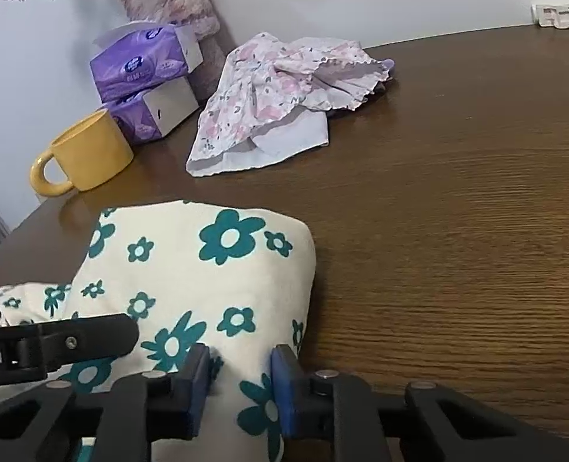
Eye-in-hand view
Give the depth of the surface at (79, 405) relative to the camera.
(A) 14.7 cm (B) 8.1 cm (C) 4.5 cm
B
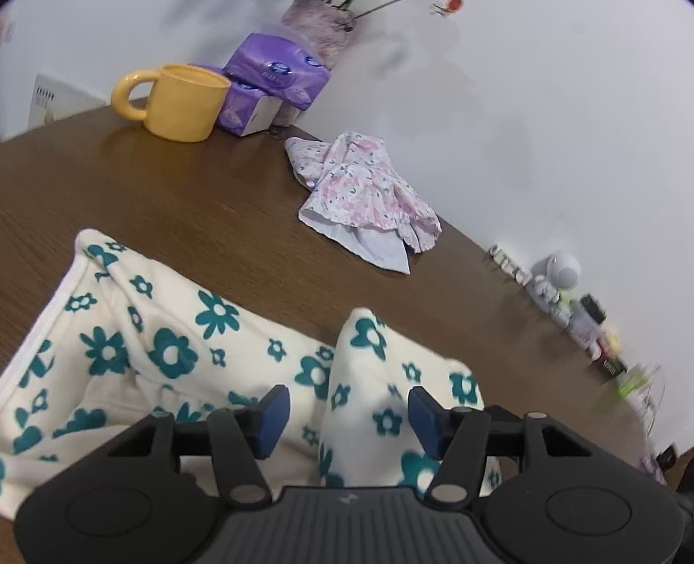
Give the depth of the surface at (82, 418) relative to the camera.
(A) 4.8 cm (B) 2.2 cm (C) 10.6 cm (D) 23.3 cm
C
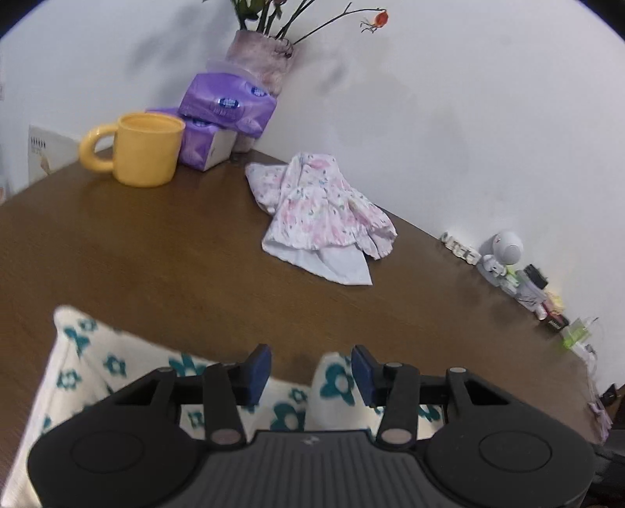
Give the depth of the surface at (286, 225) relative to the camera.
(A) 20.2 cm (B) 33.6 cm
B
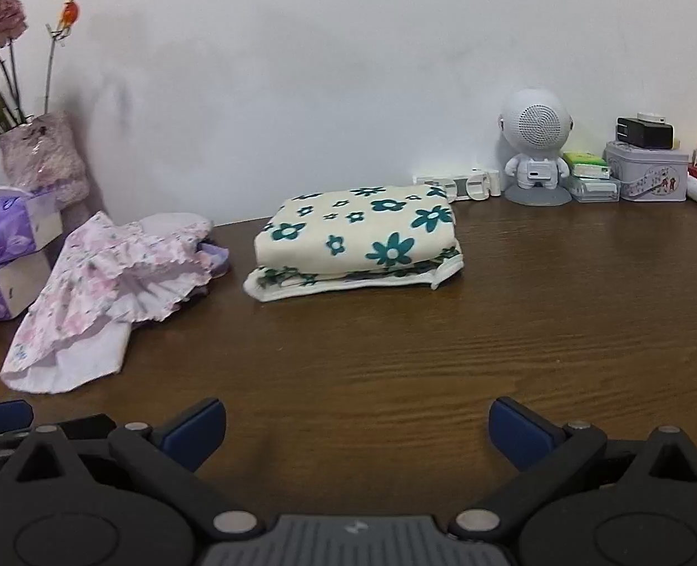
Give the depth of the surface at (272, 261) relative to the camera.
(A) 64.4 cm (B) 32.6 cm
B
